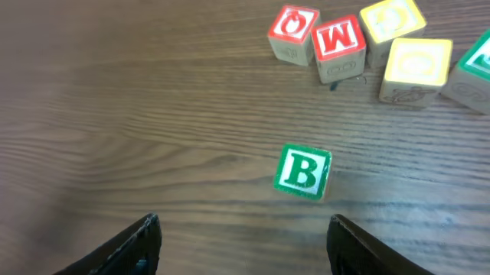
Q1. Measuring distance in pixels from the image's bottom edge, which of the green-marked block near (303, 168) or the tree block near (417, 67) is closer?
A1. The green-marked block

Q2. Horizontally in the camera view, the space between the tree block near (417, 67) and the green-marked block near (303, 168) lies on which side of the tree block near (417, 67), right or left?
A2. Left

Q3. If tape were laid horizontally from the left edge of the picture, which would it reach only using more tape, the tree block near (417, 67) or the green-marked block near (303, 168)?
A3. The tree block

